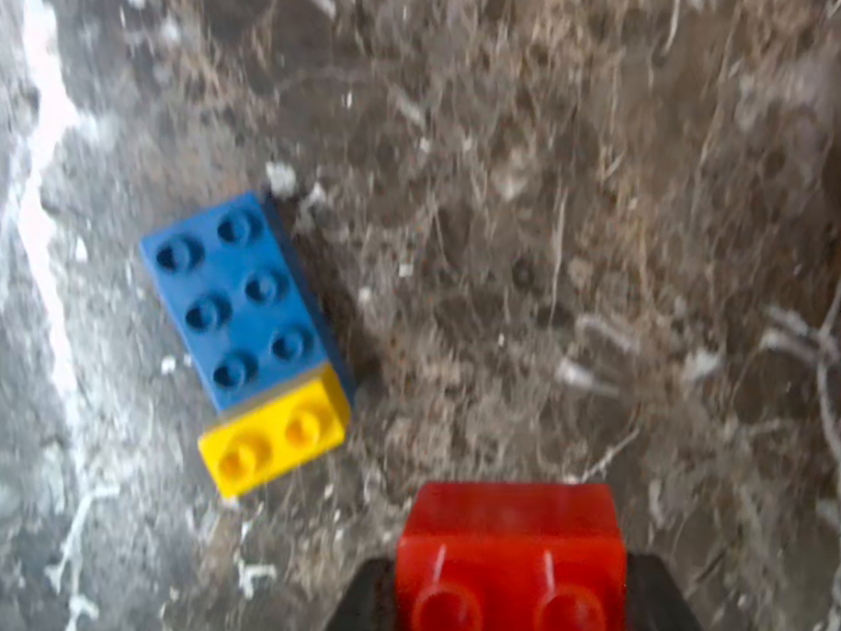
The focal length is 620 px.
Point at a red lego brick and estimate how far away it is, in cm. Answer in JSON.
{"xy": [511, 553], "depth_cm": 8.4}
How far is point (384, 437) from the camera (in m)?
0.195
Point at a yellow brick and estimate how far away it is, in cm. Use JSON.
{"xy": [297, 422], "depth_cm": 15.1}
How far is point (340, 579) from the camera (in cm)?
19.5
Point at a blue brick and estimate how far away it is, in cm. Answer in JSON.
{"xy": [223, 266], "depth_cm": 16.5}
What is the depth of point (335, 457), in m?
0.192
